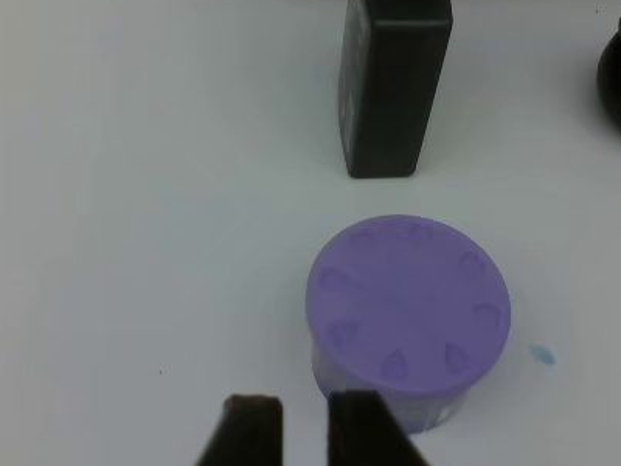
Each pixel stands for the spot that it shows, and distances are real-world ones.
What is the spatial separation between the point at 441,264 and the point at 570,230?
105mm

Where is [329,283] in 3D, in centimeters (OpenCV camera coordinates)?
(0.7, 1.9, 35.6)

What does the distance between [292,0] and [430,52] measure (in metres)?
0.161

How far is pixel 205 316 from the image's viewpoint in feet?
1.326

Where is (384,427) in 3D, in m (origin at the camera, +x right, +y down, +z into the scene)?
(0.008, 0.022, 0.109)

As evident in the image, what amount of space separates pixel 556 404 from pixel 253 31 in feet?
0.807

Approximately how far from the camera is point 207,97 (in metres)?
0.474

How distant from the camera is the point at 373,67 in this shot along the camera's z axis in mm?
384

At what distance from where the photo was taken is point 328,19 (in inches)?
20.06

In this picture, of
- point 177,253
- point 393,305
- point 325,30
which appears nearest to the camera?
point 393,305

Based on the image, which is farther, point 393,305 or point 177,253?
point 177,253

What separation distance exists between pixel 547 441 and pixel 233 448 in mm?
303

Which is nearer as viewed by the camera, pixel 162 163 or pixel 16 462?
pixel 16 462

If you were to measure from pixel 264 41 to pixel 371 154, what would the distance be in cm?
10.6

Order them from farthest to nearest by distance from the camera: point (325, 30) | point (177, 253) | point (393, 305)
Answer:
1. point (325, 30)
2. point (177, 253)
3. point (393, 305)

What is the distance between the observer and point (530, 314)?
41.4 centimetres

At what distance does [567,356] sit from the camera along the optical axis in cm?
40.4

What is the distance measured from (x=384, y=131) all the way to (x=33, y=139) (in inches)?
6.72

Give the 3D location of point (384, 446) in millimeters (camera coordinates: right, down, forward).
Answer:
(8, 23, 103)

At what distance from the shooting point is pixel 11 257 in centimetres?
41.5

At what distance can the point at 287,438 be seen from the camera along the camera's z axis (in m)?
0.377

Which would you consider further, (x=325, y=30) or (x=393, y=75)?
(x=325, y=30)

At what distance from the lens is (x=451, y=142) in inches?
18.33
